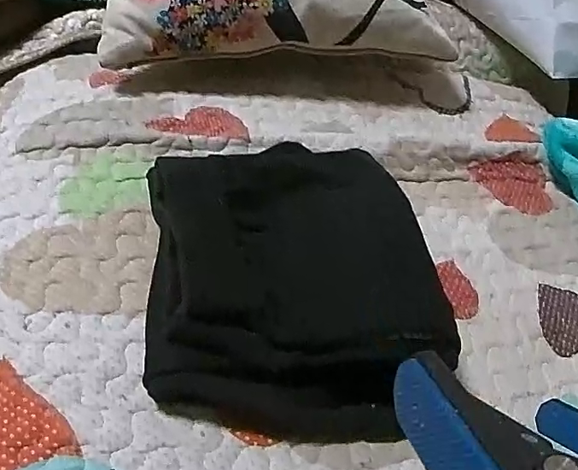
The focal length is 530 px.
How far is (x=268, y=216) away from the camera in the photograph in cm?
32.8

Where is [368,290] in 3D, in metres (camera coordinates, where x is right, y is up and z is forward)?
(0.045, -0.031, 0.294)

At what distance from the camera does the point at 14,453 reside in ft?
0.729

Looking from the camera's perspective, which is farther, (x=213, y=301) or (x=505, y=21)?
(x=505, y=21)

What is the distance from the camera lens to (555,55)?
23.05 inches

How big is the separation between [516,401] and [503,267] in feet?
0.409

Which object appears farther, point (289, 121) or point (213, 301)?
point (289, 121)

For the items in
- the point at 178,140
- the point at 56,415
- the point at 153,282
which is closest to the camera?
the point at 56,415

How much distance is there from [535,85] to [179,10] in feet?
1.668

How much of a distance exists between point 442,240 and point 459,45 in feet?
1.247

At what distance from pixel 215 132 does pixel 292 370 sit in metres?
0.259

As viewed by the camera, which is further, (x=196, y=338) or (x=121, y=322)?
(x=121, y=322)

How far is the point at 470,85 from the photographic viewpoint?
0.622 m

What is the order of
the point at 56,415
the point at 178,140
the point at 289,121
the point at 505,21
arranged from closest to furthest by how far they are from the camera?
1. the point at 56,415
2. the point at 178,140
3. the point at 289,121
4. the point at 505,21

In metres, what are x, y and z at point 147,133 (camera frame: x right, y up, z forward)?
(-0.117, 0.085, 0.422)

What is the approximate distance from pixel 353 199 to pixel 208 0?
0.250m

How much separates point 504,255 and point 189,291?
28.7 centimetres

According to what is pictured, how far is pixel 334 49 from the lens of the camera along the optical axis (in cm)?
51.4

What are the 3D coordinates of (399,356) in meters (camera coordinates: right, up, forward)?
(0.061, -0.065, 0.273)

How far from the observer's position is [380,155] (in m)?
0.461

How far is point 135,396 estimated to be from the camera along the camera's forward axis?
0.863ft

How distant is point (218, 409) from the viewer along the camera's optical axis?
264mm

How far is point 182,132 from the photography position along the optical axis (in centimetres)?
43.2
